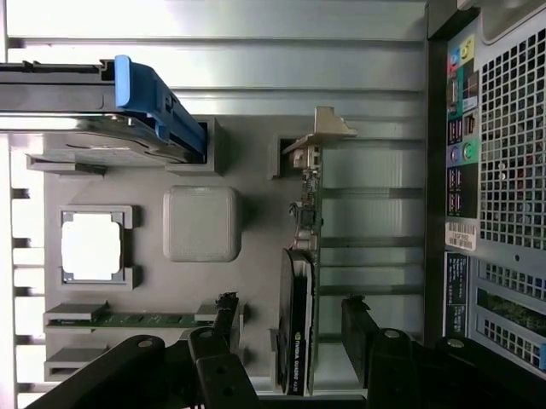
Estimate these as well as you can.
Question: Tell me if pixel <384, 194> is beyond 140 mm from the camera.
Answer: Yes.

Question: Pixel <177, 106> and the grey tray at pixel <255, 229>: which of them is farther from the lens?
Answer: grey tray at pixel <255, 229>

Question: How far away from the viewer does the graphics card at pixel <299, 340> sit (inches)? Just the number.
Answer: 7.6

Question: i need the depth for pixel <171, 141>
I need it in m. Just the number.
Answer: 0.164

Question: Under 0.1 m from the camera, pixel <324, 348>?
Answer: No.

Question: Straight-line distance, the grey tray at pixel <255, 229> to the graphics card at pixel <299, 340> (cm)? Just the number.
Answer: 9.9

